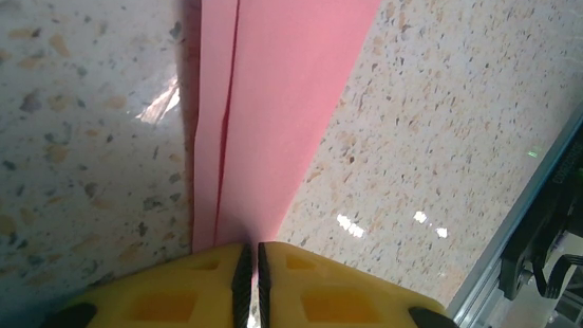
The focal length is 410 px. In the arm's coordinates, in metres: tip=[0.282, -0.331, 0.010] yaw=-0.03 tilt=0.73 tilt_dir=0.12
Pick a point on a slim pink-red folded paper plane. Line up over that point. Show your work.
Slim pink-red folded paper plane: pixel (298, 48)
Going straight down, the gripper lands at: (250, 261)
Gap right in the picture ~ 0.012 m
Gap up in the picture ~ 0.047 m
Picture right, in the arm's axes = (cos(yaw), sin(yaw)) = (cos(-0.03), sin(-0.03)) = (1.000, -0.030)
Picture up, in the arm's axes = (-sin(yaw), cos(yaw)) = (0.030, 1.000)
Move = gap right * picture right + gap up * picture up = 0.012 * (1.000, -0.030) + 0.047 * (0.030, 1.000) = (0.013, 0.047) m
New position = tip + move = (0.282, -0.331) + (0.013, 0.047) = (0.295, -0.284) m
Length of the move = sqrt(0.013**2 + 0.047**2) = 0.049 m
Lined up before the move (within 0.02 m)? 0.049 >= 0.02, so no
